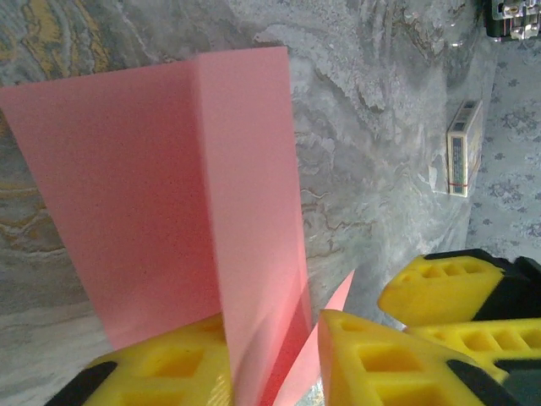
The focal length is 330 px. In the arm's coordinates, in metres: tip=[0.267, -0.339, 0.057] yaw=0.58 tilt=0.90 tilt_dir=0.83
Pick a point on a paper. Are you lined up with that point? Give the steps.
Paper: pixel (169, 169)
Spot straight below the gripper: (202, 289)
Gap right in the image ≈ -0.008 m
Gap up in the image ≈ 0.043 m
Image right, in the arm's axes = (cos(yaw), sin(yaw)) = (cos(0.58), sin(0.58)) = (0.836, 0.548)
Image up, in the arm's axes = (-sin(yaw), cos(yaw)) = (-0.548, 0.836)
Move = gap right × image right + gap up × image up = -0.008 × (0.836, 0.548) + 0.043 × (-0.548, 0.836) = (-0.030, 0.032) m
New position = tip + move = (0.267, -0.339) + (-0.030, 0.032) = (0.237, -0.307) m
Distance to move = √((-0.030)² + 0.032²) = 0.044 m
Lined up (within 0.02 m)? 0.044 ≥ 0.02, so no
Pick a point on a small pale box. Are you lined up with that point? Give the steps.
Small pale box: pixel (463, 148)
Spot straight below the gripper: (202, 289)
Gap right in the image ≈ 0.315 m
Gap up in the image ≈ 0.028 m
Image right, in the arm's axes = (cos(yaw), sin(yaw)) = (cos(0.58), sin(0.58)) = (0.836, 0.548)
Image up, in the arm's axes = (-sin(yaw), cos(yaw)) = (-0.548, 0.836)
Move = gap right × image right + gap up × image up = 0.315 × (0.836, 0.548) + 0.028 × (-0.548, 0.836) = (0.248, 0.196) m
New position = tip + move = (0.267, -0.339) + (0.248, 0.196) = (0.515, -0.143) m
Distance to move = √(0.248² + 0.196²) = 0.316 m
Lined up (within 0.02 m)? 0.316 ≥ 0.02, so no
